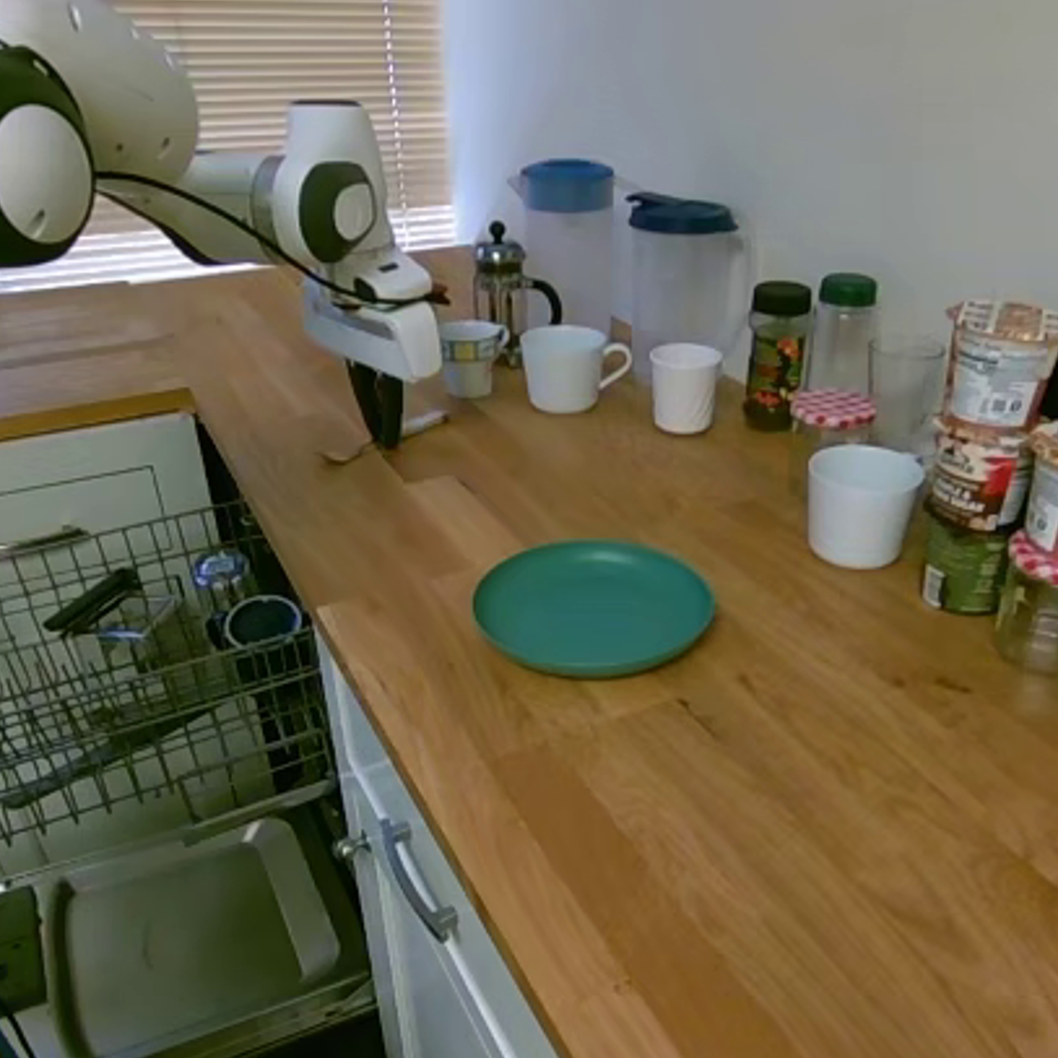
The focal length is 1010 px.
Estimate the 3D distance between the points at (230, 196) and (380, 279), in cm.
15.4
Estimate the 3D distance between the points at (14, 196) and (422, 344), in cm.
50.7
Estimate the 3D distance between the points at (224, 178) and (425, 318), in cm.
21.5
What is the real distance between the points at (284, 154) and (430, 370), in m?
0.23
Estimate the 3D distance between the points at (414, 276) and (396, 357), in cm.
8.1
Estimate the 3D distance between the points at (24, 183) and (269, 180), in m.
0.39
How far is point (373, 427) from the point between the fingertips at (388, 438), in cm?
2.1
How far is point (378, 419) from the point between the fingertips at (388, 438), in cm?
2.4
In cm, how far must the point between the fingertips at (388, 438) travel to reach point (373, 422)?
2.4
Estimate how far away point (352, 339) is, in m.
1.07
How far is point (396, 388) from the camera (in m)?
1.08
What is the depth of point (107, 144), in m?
0.65
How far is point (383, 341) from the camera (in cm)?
102.6
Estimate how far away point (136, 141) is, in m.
0.66
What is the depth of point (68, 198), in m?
0.55
